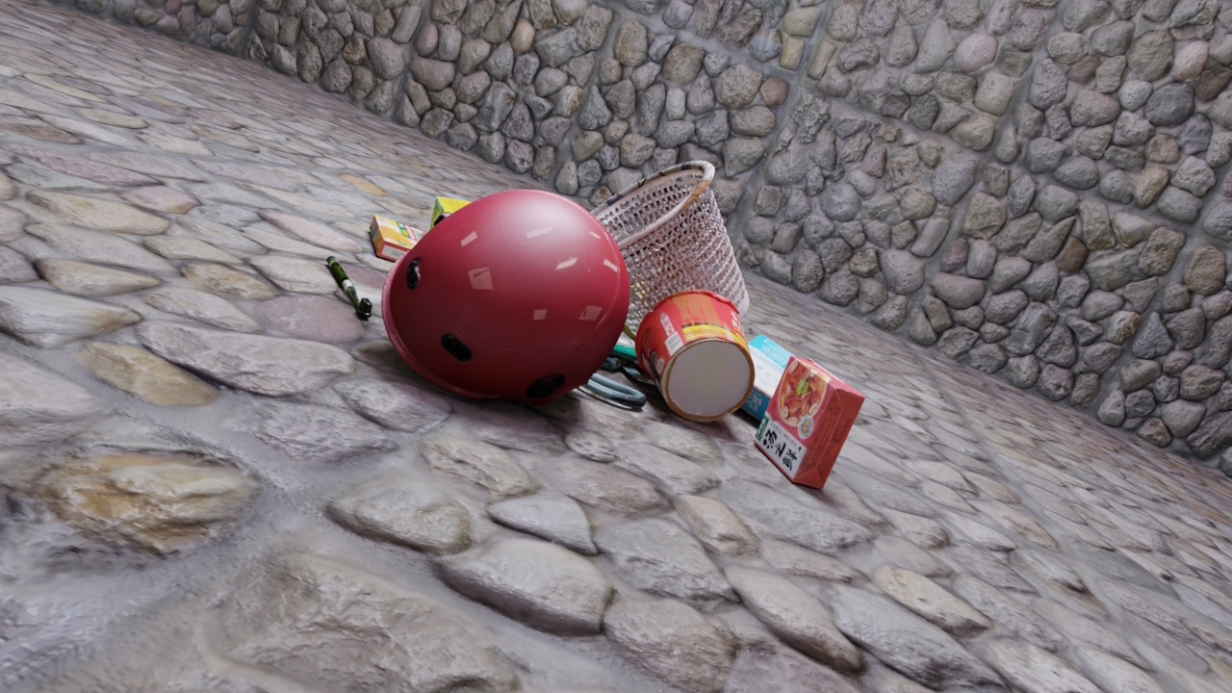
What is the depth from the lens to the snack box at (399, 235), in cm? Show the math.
Edges: (370, 222), (420, 239)
True span parallel to the image plane ≈ 7.4 cm
Span in pixels = √((420 − 370)² + (239 − 222)²) = 53 px
Focal length ≈ 880 px
Distance = focal length × true span / span in pixels = 880 × 7.4 / 53 = 122.9 cm
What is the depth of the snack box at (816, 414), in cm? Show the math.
Edges: (831, 373), (783, 475)
True span parallel to the image plane ≈ 12.5 cm
Span in pixels = √((831 − 783)² + (475 − 373)²) = 113 px
Distance = focal length × true span / span in pixels = 880 × 12.5 / 113 = 97.3 cm
